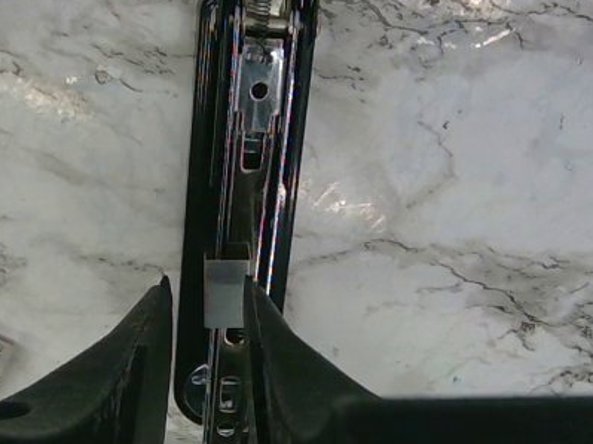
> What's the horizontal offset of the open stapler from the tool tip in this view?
right: 1.5 centimetres
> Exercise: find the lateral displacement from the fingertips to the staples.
right: 0.4 centimetres
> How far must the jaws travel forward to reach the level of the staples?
approximately 1.0 centimetres
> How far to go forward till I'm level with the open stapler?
approximately 3.4 centimetres
